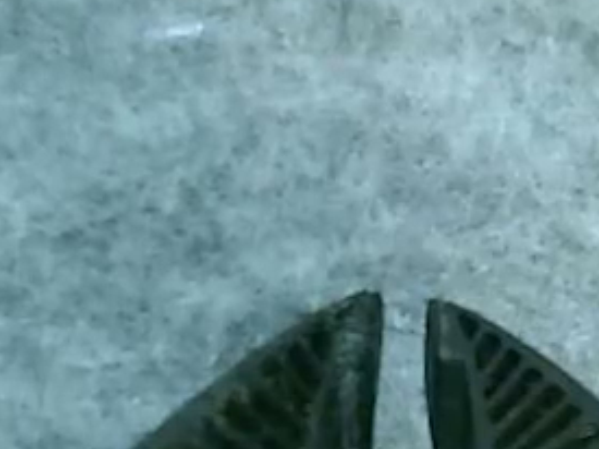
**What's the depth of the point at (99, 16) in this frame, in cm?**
13.7

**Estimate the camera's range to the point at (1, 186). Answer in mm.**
137

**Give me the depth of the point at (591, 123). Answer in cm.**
13.2

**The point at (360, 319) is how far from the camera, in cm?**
11.7

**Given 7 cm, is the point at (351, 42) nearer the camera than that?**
nope

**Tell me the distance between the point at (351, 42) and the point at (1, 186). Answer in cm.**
4.9

